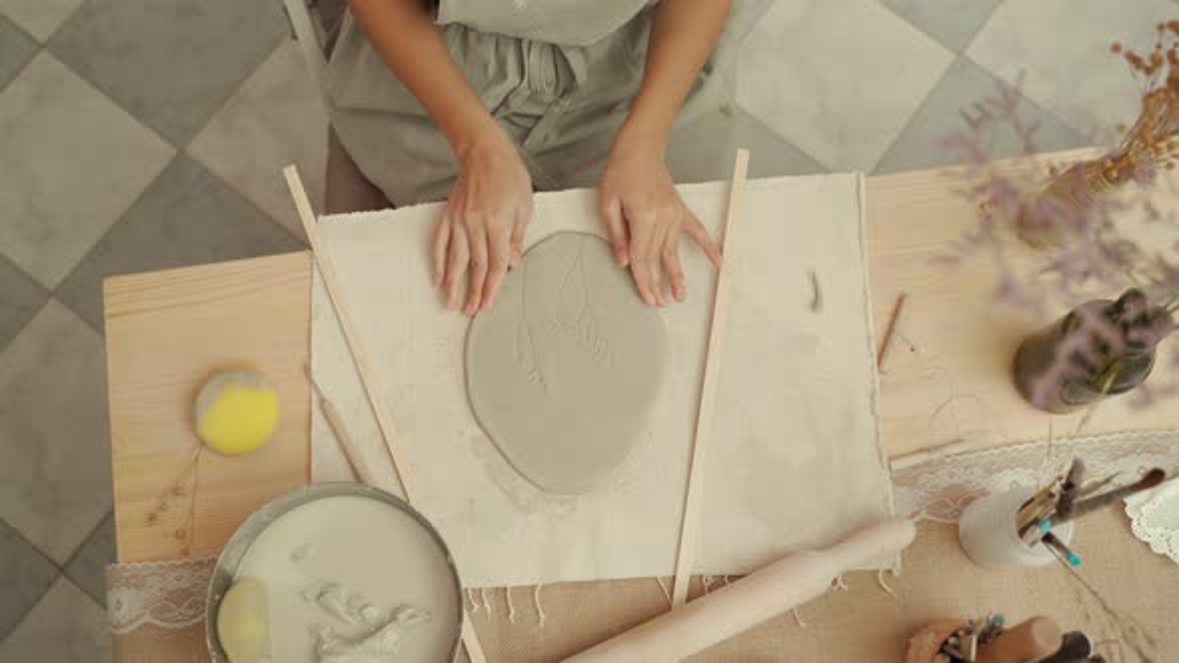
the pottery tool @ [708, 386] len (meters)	0.46
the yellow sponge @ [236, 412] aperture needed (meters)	0.08
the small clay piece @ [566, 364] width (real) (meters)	0.20
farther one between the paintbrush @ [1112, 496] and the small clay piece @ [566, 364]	small clay piece
